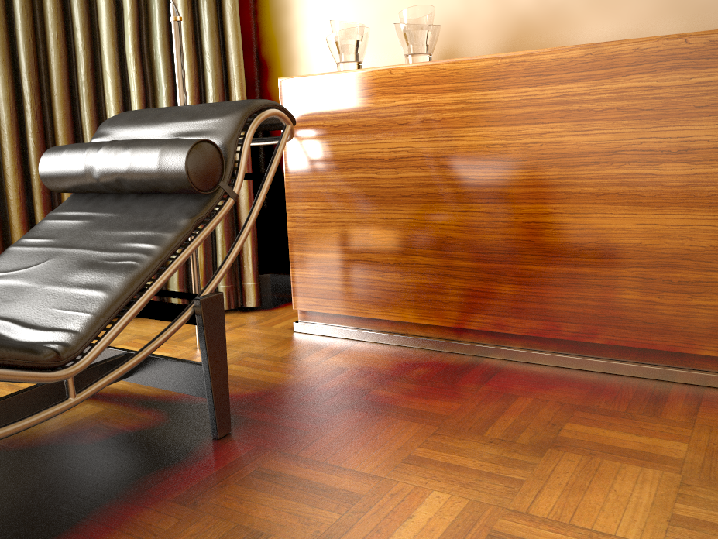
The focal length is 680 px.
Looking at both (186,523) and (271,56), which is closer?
(186,523)

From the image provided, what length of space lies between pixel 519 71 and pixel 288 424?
1.12 metres

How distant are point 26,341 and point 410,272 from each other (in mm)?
1140

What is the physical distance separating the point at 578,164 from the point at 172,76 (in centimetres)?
161

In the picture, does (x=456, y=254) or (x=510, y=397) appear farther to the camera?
(x=456, y=254)

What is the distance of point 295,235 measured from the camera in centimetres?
238

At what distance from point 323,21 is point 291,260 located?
1.00 metres

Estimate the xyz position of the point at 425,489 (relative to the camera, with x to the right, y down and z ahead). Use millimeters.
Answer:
(129, 424, 1372)

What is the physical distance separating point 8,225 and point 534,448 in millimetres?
2128

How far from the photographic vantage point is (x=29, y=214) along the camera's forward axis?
265 centimetres

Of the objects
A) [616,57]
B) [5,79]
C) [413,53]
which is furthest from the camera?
[5,79]

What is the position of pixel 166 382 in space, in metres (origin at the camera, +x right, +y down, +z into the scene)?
(-0.47, 0.28, 1.73)

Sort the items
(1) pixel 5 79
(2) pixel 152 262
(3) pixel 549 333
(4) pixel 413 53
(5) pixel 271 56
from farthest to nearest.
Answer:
(5) pixel 271 56
(1) pixel 5 79
(4) pixel 413 53
(3) pixel 549 333
(2) pixel 152 262

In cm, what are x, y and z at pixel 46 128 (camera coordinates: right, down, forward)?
(-122, -55, 264)

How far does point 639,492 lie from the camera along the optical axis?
4.32 ft

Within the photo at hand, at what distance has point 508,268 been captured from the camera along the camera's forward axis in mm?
1992

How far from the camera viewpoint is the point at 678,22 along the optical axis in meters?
2.01

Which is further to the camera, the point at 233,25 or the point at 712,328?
the point at 233,25

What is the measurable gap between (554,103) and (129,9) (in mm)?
1665

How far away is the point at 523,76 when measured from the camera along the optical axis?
185 cm

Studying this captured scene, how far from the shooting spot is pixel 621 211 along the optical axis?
179cm

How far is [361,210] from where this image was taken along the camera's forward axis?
7.29 ft

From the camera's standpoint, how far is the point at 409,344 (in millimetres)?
2235
